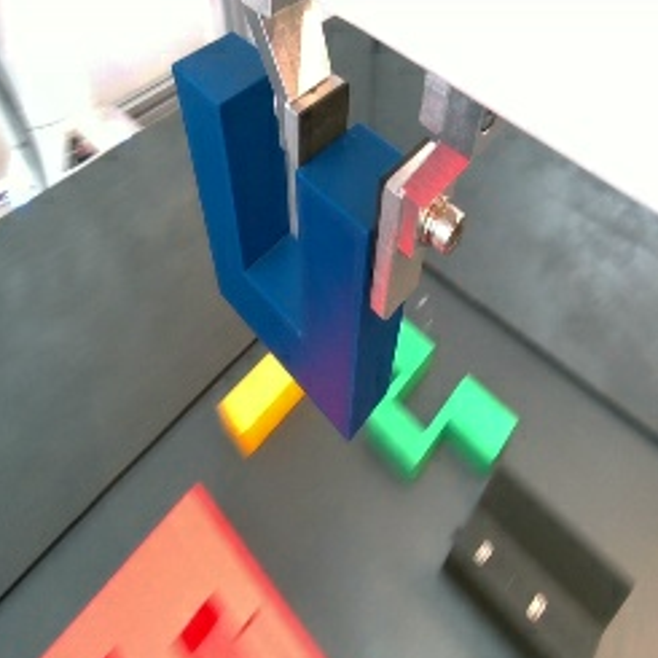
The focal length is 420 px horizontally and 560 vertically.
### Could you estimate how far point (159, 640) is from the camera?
30.0 centimetres

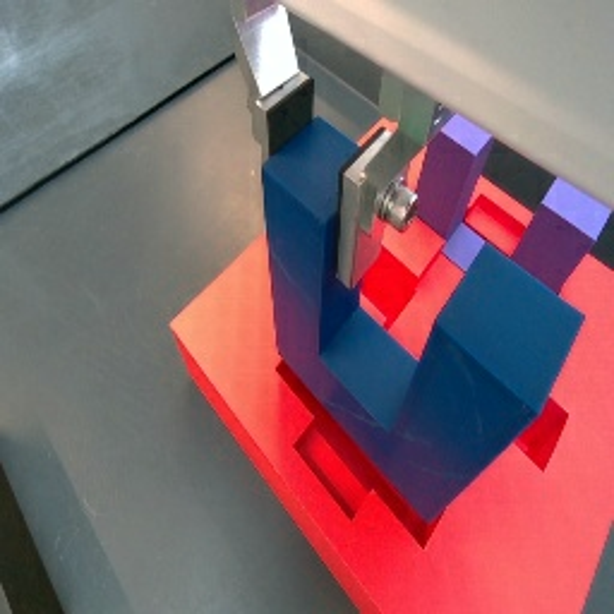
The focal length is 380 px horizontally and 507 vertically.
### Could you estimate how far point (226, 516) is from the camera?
23.4 centimetres

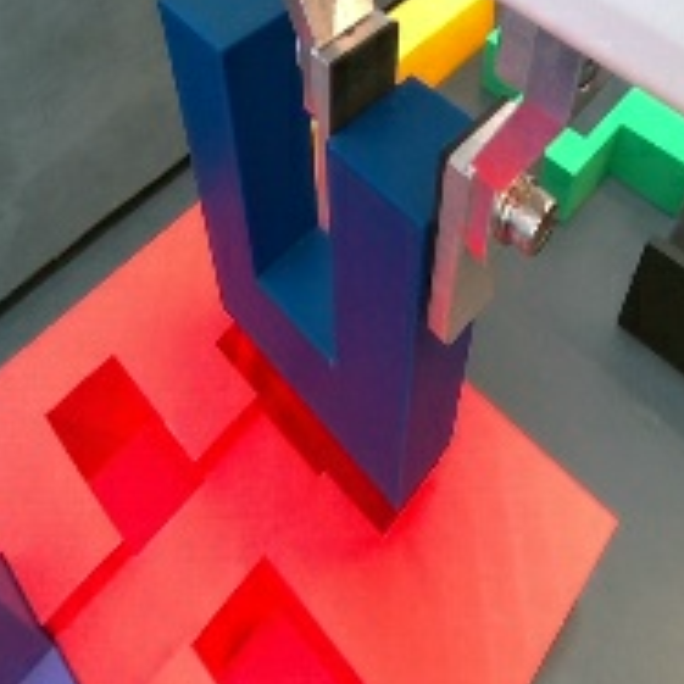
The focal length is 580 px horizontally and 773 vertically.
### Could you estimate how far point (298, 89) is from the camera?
17.9 centimetres

